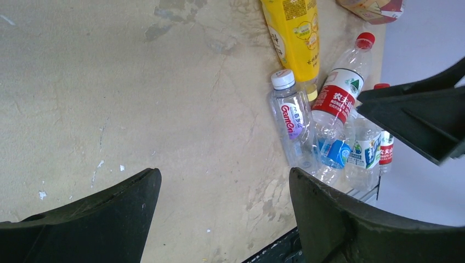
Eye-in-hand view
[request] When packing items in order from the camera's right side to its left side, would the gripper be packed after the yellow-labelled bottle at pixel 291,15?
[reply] yes
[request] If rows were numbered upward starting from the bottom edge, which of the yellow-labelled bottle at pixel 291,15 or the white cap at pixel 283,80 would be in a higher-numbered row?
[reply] the yellow-labelled bottle
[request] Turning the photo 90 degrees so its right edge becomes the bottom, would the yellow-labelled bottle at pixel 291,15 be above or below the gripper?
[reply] below
